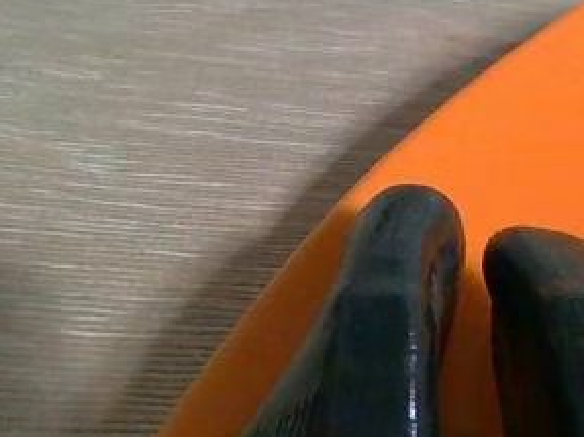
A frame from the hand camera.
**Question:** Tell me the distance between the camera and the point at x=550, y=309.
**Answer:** In this image, the depth of the point at x=550, y=309 is roughly 7.2 cm.

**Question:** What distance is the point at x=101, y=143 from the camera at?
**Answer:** From the lens, the point at x=101, y=143 is about 17.3 cm away.

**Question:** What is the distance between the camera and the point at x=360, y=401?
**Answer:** From the viewpoint of this photo, the point at x=360, y=401 is 6.5 cm away.

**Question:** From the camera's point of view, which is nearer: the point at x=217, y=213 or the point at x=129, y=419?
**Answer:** The point at x=217, y=213 and the point at x=129, y=419 differ in depth, and the closer of them is the point at x=129, y=419.

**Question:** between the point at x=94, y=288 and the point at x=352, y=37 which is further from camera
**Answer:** Between the point at x=94, y=288 and the point at x=352, y=37, the greater distance from the camera belongs to the point at x=352, y=37.

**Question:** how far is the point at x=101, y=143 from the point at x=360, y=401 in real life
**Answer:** The real-world distance between the point at x=360, y=401 and the point at x=101, y=143 is approximately 12.0 cm.

